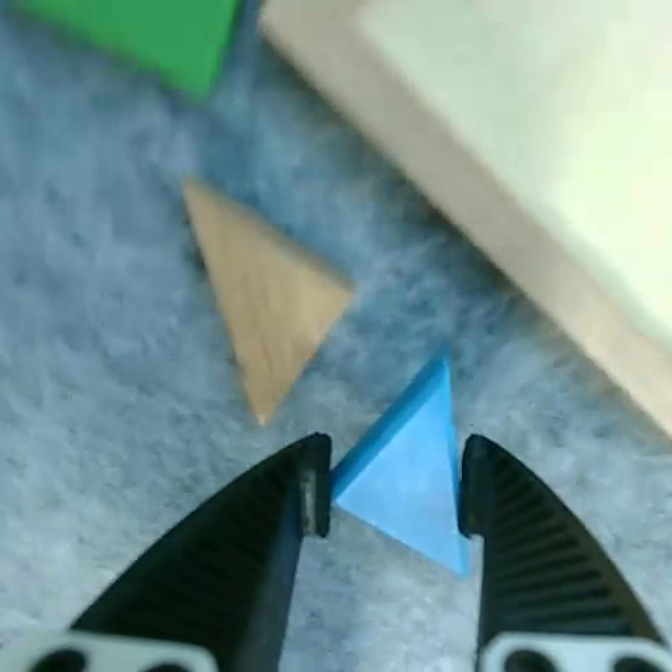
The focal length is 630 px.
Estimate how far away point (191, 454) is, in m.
0.141
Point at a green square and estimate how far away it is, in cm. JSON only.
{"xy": [175, 38], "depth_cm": 9.1}
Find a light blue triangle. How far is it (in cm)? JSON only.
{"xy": [396, 482], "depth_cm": 11.6}
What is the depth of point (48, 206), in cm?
11.4
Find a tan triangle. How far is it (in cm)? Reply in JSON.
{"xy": [282, 300], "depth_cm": 11.3}
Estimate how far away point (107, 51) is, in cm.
10.1
